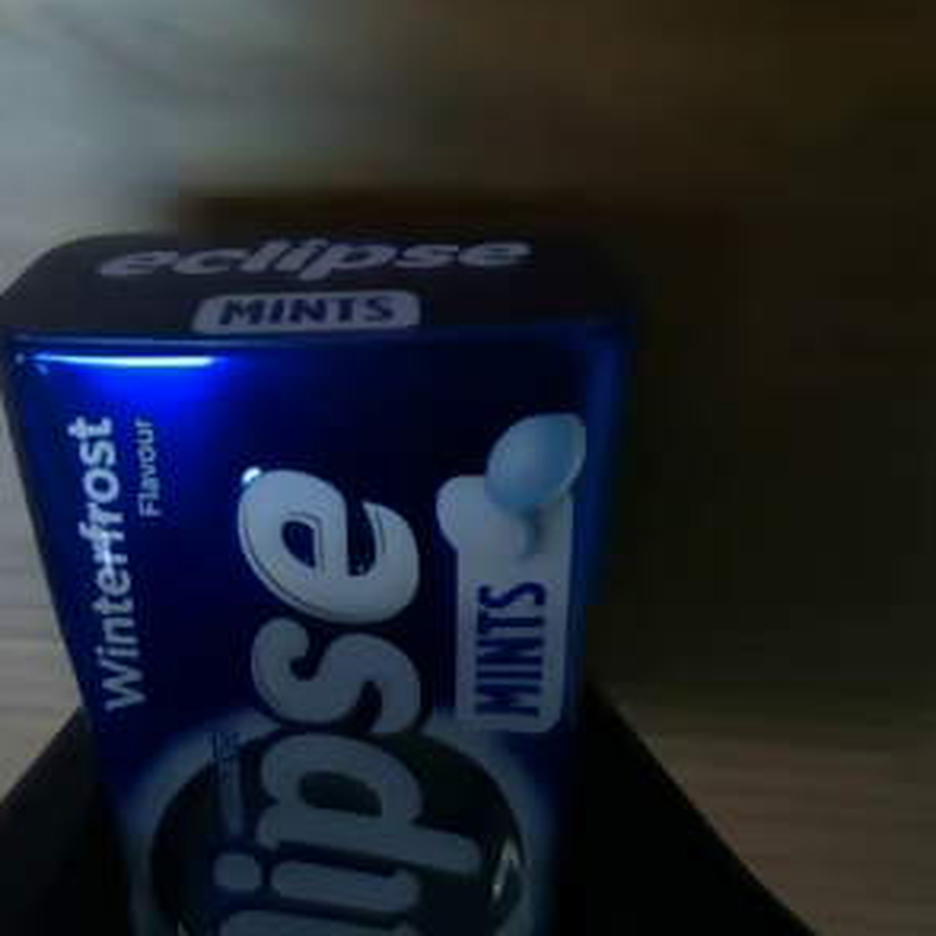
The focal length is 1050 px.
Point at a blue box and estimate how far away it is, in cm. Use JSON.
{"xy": [313, 409], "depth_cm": 6.0}
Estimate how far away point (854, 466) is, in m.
0.102
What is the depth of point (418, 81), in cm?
8.8
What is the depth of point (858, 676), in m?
0.112
